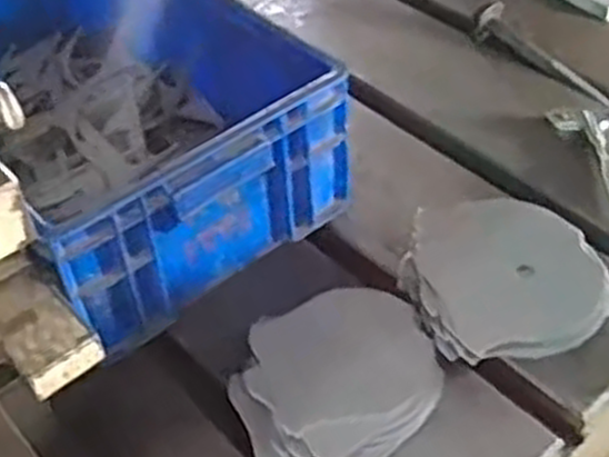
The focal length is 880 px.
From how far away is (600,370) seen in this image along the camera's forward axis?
2.511ft

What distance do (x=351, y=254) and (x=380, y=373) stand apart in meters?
0.178

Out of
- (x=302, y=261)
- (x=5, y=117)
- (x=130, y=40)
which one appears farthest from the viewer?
(x=130, y=40)

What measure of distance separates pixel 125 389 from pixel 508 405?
1.099 ft

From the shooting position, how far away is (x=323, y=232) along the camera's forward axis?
3.020 feet

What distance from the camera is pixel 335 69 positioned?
80.8 cm

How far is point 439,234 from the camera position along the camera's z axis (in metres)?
0.797

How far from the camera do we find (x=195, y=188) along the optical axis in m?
0.742

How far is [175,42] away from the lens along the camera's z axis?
3.250ft

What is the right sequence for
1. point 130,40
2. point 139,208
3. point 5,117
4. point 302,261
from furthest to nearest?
point 130,40 > point 302,261 > point 139,208 > point 5,117

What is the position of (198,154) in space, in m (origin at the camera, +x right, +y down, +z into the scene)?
(-0.089, -0.063, 0.738)

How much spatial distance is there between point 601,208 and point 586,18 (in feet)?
1.178

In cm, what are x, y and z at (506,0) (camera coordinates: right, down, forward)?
(28.3, -32.0, 122.3)

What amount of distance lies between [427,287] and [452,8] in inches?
22.31

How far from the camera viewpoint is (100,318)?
2.519 feet

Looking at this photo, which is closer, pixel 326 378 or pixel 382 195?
pixel 326 378

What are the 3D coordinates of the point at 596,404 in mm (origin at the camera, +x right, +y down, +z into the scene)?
(251, 151, 760)

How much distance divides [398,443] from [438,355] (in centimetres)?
8.6

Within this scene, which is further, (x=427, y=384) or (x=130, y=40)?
(x=130, y=40)

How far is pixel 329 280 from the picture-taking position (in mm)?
884

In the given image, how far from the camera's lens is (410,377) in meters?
0.749

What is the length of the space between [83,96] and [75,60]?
124 mm
